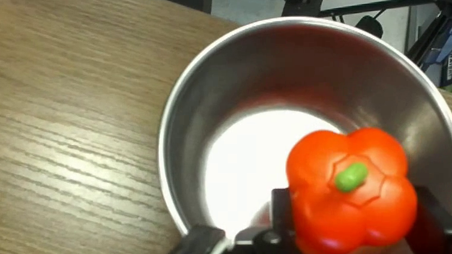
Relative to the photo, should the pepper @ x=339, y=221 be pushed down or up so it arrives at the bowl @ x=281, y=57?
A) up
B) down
A

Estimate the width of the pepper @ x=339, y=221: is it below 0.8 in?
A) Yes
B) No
B

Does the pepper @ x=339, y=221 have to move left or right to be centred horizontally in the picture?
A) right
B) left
B

